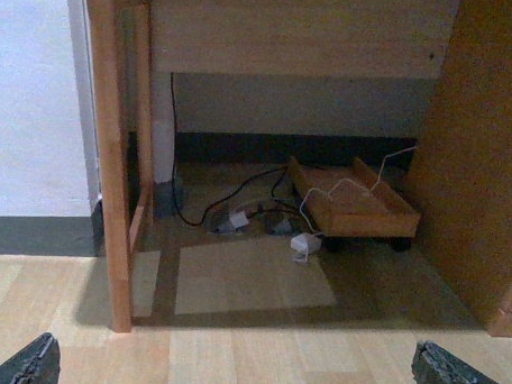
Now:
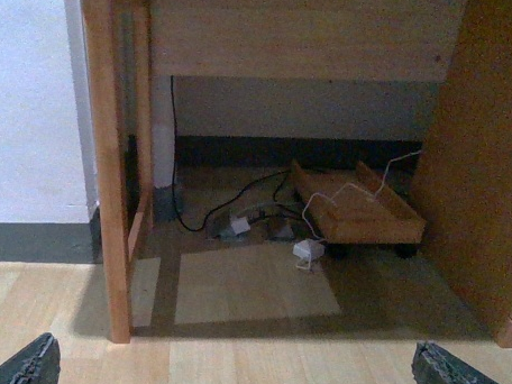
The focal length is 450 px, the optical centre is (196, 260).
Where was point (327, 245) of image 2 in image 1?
[323, 238]
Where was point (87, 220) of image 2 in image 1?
[88, 214]
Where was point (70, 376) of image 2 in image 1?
[73, 364]
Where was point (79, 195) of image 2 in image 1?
[81, 189]
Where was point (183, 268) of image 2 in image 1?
[183, 261]
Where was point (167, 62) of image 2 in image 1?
[167, 59]
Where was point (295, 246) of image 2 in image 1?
[293, 240]
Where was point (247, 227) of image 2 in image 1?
[246, 221]
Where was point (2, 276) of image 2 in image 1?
[6, 268]
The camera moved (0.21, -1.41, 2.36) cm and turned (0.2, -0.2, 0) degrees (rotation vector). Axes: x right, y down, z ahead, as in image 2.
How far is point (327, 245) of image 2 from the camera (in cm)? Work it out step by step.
Same point in image 1: (323, 238)
Lens distortion: small
Corrected for the turn = (323, 238) rotated by (-0.2, 0.2, 0) degrees = (325, 240)
Shift in y = 240 - 245 = -5 px, too small to triangulate
Depth by eye ~ 118.2 cm
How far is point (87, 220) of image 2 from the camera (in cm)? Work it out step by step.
Same point in image 1: (88, 214)
Lens distortion: small
Corrected for the turn = (88, 214) rotated by (-0.2, 0.2, 0) degrees = (90, 216)
Shift in y = 216 - 220 = -4 px, too small to triangulate
Depth by eye ~ 112.4 cm
